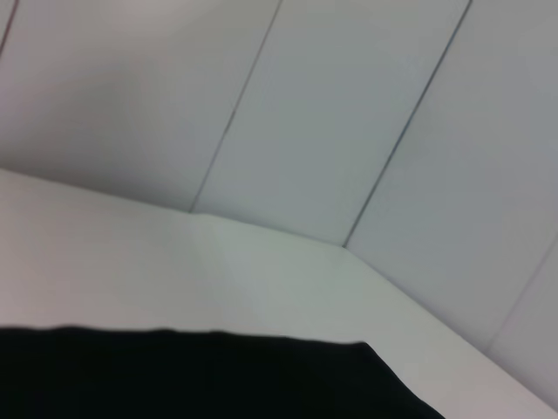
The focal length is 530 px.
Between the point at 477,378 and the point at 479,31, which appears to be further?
the point at 479,31

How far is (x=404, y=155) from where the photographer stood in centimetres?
110.8

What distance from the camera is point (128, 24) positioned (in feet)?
2.535

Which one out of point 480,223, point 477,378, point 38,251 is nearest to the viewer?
point 38,251

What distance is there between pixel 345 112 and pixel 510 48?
313 millimetres

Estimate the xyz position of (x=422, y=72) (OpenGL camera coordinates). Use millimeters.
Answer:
(298, 281, -1068)

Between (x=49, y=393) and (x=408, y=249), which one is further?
(x=408, y=249)

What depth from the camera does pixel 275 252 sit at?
92.6 cm

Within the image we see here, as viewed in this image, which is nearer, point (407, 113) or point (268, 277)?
point (268, 277)

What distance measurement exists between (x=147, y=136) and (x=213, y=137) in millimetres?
114

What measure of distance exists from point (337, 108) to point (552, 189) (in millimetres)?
394

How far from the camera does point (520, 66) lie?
3.136 ft

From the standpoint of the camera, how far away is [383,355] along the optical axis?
71.9 centimetres

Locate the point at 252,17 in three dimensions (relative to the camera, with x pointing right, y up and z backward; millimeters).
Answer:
(-33, 313, -858)

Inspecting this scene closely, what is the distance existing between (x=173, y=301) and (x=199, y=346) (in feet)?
0.289

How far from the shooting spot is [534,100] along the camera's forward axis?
92.9 centimetres

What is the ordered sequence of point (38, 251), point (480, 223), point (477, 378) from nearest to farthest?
point (38, 251)
point (477, 378)
point (480, 223)

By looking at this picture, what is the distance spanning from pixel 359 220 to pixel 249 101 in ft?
1.301

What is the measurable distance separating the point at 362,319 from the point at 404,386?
0.600ft

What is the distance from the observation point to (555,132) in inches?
35.18

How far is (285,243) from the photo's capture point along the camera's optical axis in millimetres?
1005

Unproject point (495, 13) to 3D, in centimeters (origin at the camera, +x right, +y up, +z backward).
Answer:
(41.6, 37.3, -100.4)

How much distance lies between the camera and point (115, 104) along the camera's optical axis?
2.658 feet
